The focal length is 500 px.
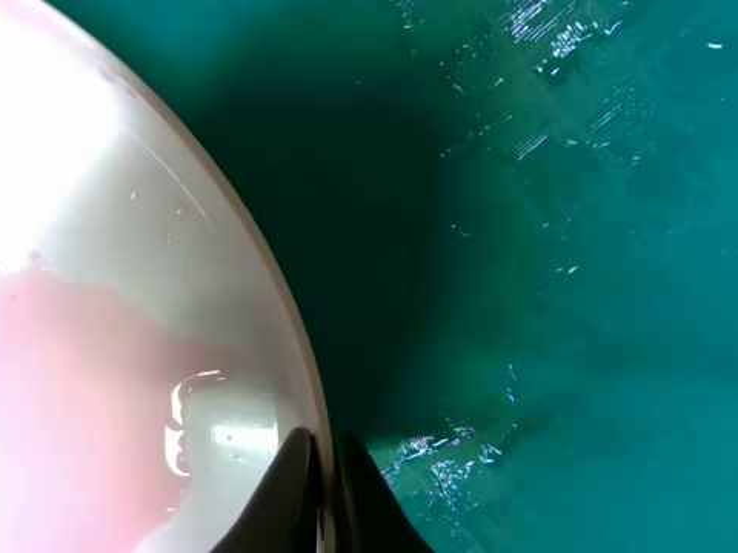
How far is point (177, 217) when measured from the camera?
91 millimetres

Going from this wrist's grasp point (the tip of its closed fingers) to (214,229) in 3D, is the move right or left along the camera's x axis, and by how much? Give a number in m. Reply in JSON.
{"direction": "left", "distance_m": 0.020}

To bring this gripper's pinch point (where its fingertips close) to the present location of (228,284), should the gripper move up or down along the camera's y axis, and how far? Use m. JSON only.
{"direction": "up", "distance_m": 0.033}

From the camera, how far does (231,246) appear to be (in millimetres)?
92

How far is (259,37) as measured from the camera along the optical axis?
84 mm

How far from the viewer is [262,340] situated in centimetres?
9.6

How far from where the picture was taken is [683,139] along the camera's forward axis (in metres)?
0.09

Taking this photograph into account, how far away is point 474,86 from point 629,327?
5.2 cm

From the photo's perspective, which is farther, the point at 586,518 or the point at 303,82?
the point at 586,518

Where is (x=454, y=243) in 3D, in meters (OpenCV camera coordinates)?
(0.015, -0.006, 0.092)

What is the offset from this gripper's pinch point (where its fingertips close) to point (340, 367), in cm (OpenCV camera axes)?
(0.3, -1.6, 0.5)

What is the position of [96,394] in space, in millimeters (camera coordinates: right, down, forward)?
(-58, 25, 101)

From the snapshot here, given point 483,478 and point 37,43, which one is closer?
point 37,43

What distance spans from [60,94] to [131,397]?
0.06m

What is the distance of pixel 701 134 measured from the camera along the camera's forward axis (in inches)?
3.39

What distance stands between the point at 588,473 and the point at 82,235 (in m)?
0.11

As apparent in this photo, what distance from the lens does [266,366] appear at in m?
0.10

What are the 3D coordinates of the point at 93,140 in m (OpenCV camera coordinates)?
(-0.051, -0.025, 0.088)

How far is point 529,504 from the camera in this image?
10.6 cm

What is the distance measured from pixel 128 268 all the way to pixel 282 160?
3.7 cm

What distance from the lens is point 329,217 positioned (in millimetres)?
92

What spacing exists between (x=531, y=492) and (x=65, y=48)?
0.12m

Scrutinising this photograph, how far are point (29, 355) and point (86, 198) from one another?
3.7cm

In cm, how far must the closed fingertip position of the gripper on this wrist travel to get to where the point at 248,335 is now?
2.7
